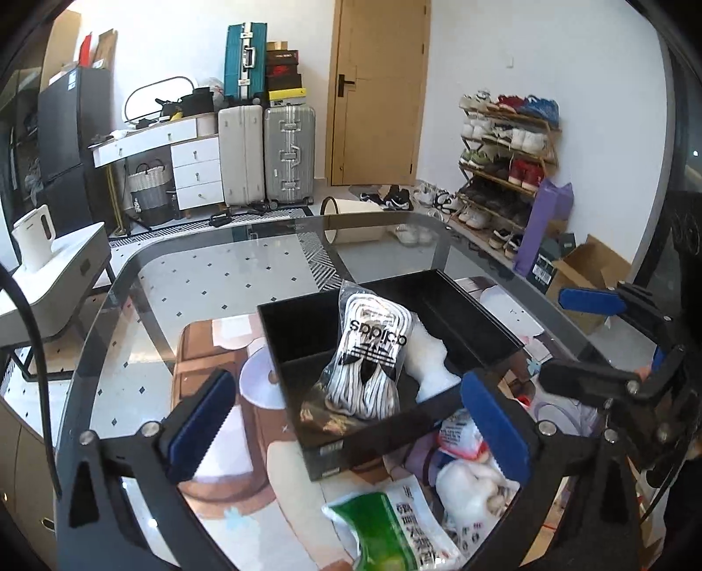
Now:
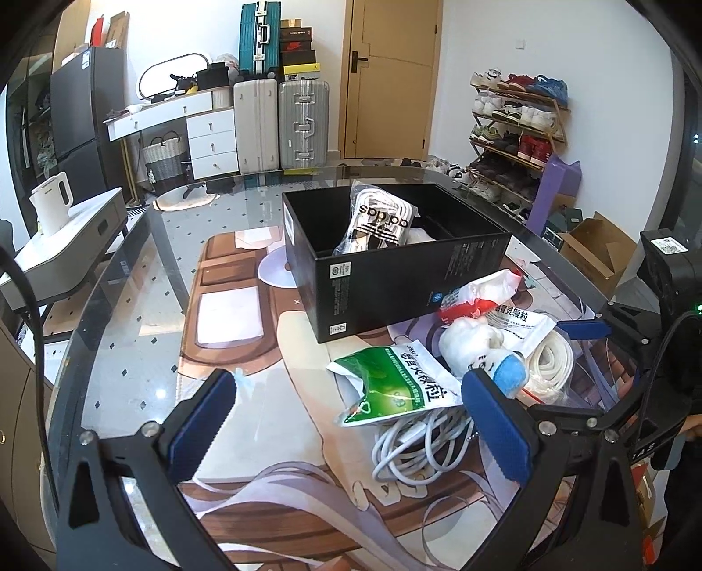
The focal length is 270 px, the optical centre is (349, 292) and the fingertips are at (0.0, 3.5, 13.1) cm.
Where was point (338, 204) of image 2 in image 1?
[324, 309]
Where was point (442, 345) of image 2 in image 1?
[438, 487]
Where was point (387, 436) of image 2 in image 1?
out of view
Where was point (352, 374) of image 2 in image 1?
[349, 527]
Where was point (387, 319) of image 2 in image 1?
[382, 451]
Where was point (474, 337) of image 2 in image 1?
[471, 498]
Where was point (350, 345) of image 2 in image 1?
[344, 483]
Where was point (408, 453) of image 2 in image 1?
out of view
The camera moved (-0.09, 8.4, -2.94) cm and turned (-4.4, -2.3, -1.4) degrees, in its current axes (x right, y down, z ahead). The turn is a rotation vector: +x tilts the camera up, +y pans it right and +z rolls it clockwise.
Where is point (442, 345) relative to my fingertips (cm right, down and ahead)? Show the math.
Match in image 1: (438, 487)
Lens distortion: too large to triangulate
Estimated depth ~ 16.8 cm
Right of the camera ~ 6.1 cm
Down from the camera ~ 3.5 cm
Offset = (right, down, depth) - fingertips = (6.1, 3.5, 16.8) - (0.0, 3.5, 13.1) = (6.1, 0.0, 3.7) cm
If I closed now, would that point be between the fingertips? no
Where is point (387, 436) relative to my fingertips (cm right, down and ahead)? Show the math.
Match in image 1: out of view, so can't triangulate
Estimated depth ~ 11.6 cm
Right of the camera ~ 1.8 cm
Down from the camera ~ 6.9 cm
Offset = (right, down, depth) - fingertips = (1.8, 6.9, 11.6) - (0.0, 3.5, 13.1) = (1.8, 3.4, -1.5) cm
If I closed now, would that point be between the fingertips? no
